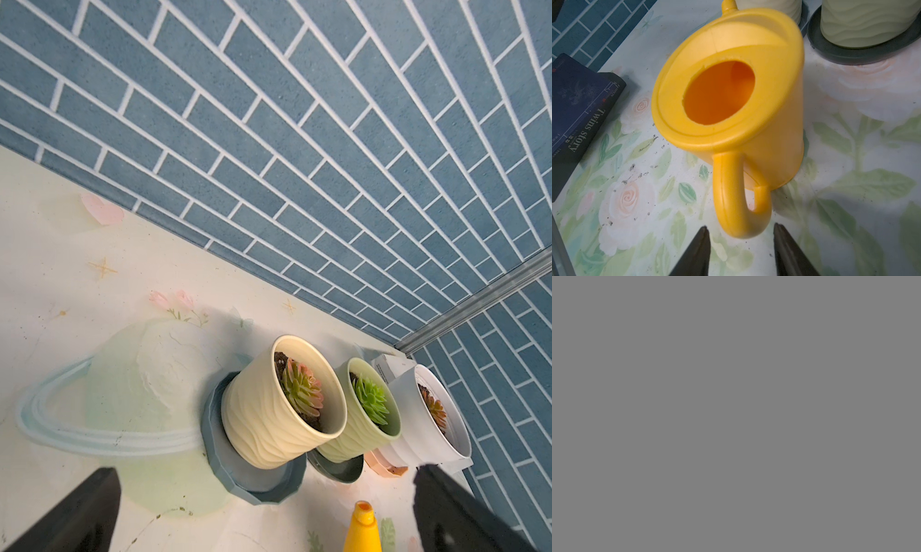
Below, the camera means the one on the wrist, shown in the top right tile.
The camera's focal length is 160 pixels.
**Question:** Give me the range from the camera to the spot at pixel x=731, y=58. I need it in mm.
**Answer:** about 95 mm

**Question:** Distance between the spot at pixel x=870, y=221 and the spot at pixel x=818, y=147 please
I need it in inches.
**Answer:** about 2.9 in

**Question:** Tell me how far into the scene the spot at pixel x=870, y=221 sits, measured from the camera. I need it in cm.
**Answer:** about 12.9 cm

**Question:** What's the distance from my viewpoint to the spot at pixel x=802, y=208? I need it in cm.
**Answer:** about 15.0 cm

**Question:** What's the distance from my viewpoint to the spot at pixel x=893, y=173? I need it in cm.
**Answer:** about 13.7 cm

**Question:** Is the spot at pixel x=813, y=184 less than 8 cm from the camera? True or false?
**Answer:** false

